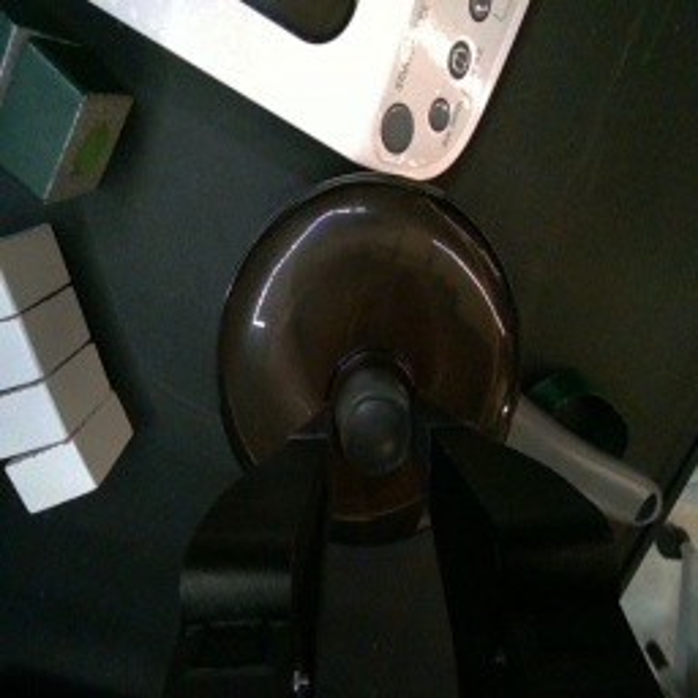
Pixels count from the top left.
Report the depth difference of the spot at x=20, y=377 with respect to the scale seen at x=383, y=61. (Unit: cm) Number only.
2.9

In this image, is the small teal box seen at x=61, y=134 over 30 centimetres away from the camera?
no

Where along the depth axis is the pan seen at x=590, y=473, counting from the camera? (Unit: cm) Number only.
19.8

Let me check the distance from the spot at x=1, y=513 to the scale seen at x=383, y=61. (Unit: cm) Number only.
27.3

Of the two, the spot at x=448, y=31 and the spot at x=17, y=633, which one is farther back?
spot at x=17, y=633

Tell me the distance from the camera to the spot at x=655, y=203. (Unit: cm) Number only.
19.3

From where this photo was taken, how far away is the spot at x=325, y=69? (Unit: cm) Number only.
14.6

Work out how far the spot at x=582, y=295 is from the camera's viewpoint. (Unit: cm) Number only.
20.6

